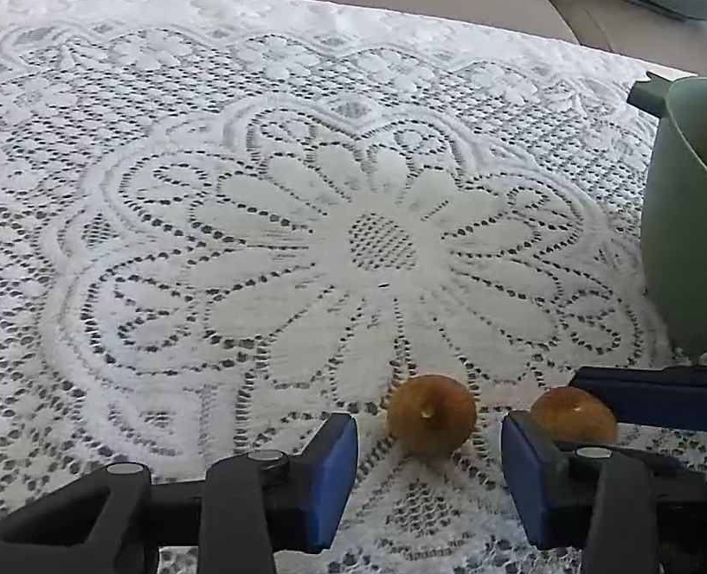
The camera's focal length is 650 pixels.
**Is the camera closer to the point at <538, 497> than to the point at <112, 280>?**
yes

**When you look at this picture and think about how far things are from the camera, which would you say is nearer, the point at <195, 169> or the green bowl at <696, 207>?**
The green bowl at <696, 207>, it seems.

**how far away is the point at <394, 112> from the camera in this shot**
0.343 m.

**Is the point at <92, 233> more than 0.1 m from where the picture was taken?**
yes

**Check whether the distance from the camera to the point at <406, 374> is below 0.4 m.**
yes

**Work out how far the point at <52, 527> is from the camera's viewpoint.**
Depth: 0.081 m.

